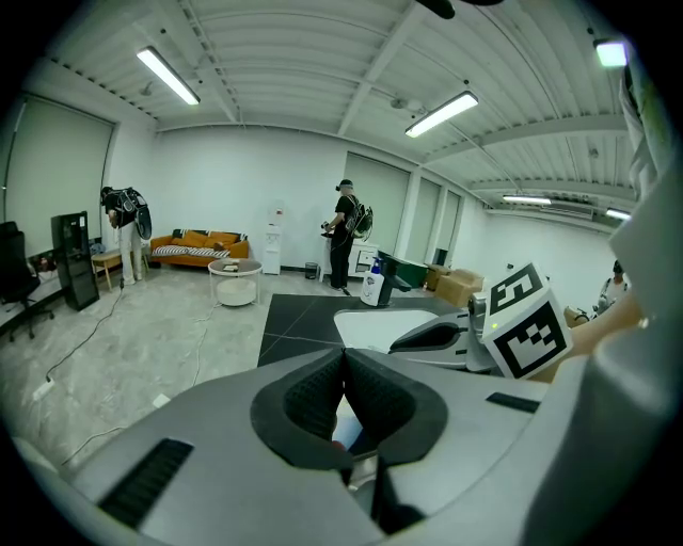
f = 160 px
(1) How much farther from the viewer is the walls at [244, 175] than the round table at [234, 283]? I need it in metres. Roughly is fine. Leave out the unit.
Solution: 0.8
(2) Okay, the orange sofa at [200, 249] versus point [352, 173]: which one's closer to the camera?
Solution: orange sofa at [200, 249]
(3) At what distance from the camera does point [326, 179] appear? I need it in metres. Roughly is fine. Leave out the unit.
Solution: 2.9
(4) Find the depth of point [439, 228]. I need it in metres. Roughly is fine. Leave out the unit.
Solution: 3.9
(5) Point [351, 289] and point [399, 171]: how much farther off is the second one? I need it in metres. Roughly is fine. Leave out the unit.
Solution: 0.5
(6) Please report the distance between the lens and point [415, 265]. I need it in metres. Roughly is fine. Leave out the unit.
Solution: 3.3
(7) From this vantage point, how far off is point [332, 294]? I need it in metres. Roughly is fine. Leave out the unit.
Solution: 2.5
(8) Measure how far the orange sofa at [200, 249] and point [415, 265] are from each other. I need it in metres. Roughly is fine. Leave out the unit.
Solution: 4.2
